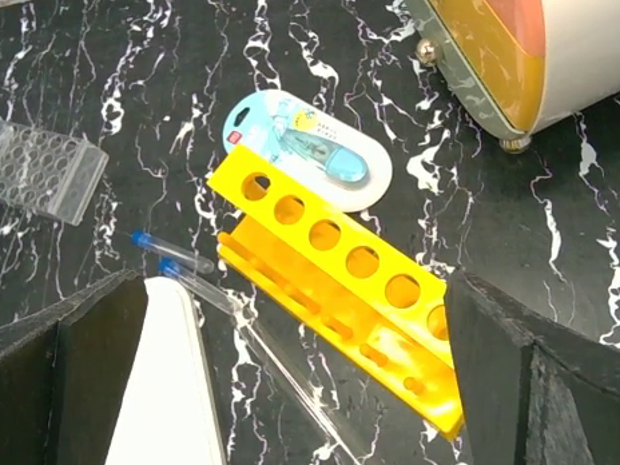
Next, the distance between the yellow tube rack at (344, 270) and the thin rod at (302, 390). (Unit: centimeters) Just the number. Answer: 12.5
Ranking the spot at pixel (373, 47) and the white lid at (170, 425) by distance from the camera, which comes out farther? Answer: spot at pixel (373, 47)
Of the yellow tube rack at (344, 270) and the thin rod at (302, 390), which has the smaller depth? Answer: yellow tube rack
Which one is farther, camera-wise: the spot at pixel (577, 115) or the spot at pixel (54, 92)? Answer: spot at pixel (54, 92)
Give me the range from the camera to the spot at pixel (575, 68). (Unit: centimeters) Just the number. Answer: 30.3
How far apart are the white lid at (170, 425) and the spot at pixel (207, 450) in real space, point to point in centimeters? Just the number. Answer: 3.8
Tell me the distance between the camera and the spot at pixel (512, 249). (Unit: centimeters) Just the number. Answer: 43.5
what is distance of the spot at pixel (207, 450) to the camera
(Unit: centimeters) Just the number. Answer: 43.5
